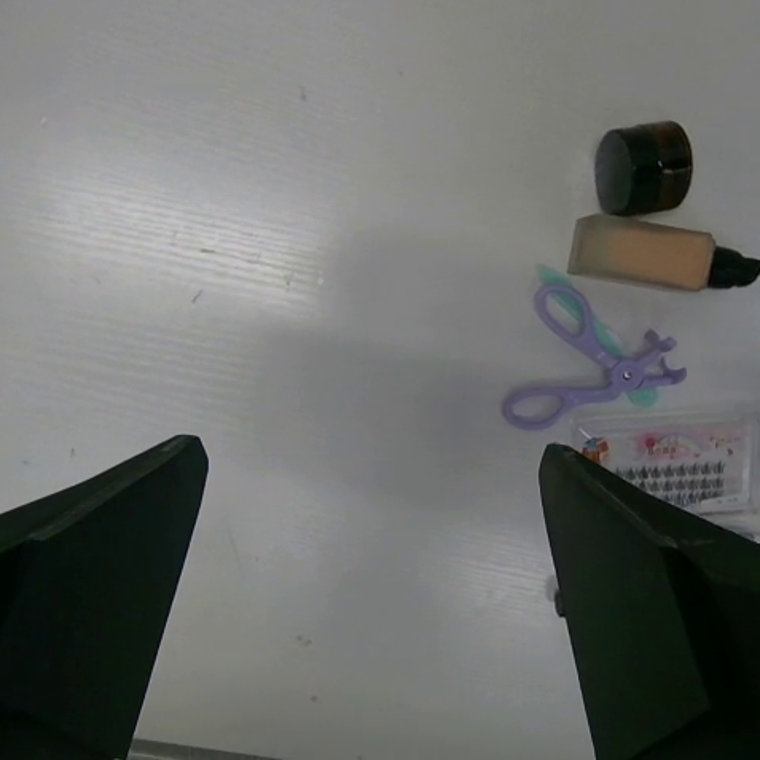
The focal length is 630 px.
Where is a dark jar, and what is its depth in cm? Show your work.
Position in the image: (642, 166)
Edge pixels: (594, 176), (692, 162)
Size in pixels = √((692 − 594)² + (176 − 162)²) = 99 px
Real size ≈ 4.9 cm
Depth = focal length × real size / size in pixels = 630 × 4.9 / 99 = 31.2 cm
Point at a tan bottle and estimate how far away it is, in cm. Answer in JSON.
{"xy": [657, 255], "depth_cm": 32.5}
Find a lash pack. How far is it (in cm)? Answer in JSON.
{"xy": [676, 458], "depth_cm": 37.7}
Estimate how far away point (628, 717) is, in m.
0.097
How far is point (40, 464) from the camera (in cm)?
34.5
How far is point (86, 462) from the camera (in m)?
0.347
